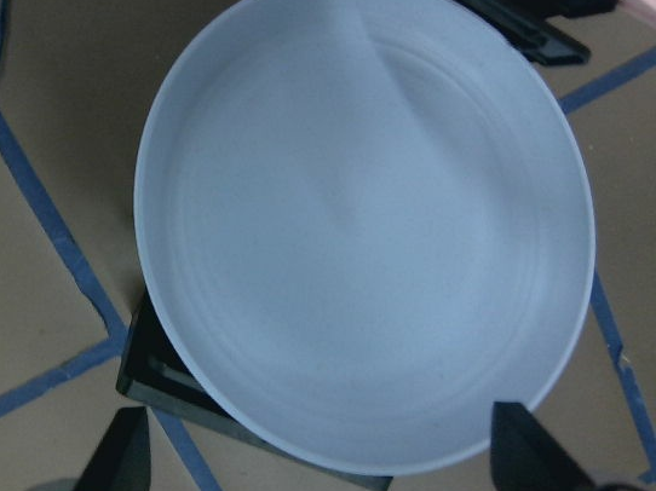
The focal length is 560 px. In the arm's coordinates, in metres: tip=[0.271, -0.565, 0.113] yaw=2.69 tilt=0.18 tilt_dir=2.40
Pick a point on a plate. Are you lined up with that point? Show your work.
Plate: at (363, 215)
Where the gripper would land: (264, 314)
Offset right in the picture ≈ 0.048 m
Offset up in the picture ≈ 0.042 m
Picture right, in the arm's axes = (cos(yaw), sin(yaw)) = (cos(2.69), sin(2.69)) = (-0.900, 0.436)
Picture up, in the arm's axes = (-sin(yaw), cos(yaw)) = (-0.436, -0.900)
Move = offset right · picture right + offset up · picture up = 0.048 · (-0.900, 0.436) + 0.042 · (-0.436, -0.900) = (-0.062, -0.017) m
Goal = tip + move = (0.271, -0.565) + (-0.062, -0.017) = (0.209, -0.582) m
Length of the move = √((-0.062)² + (-0.017)²) = 0.064 m
Lined up (within 0.02 m)? 0.064 ≥ 0.02, so no
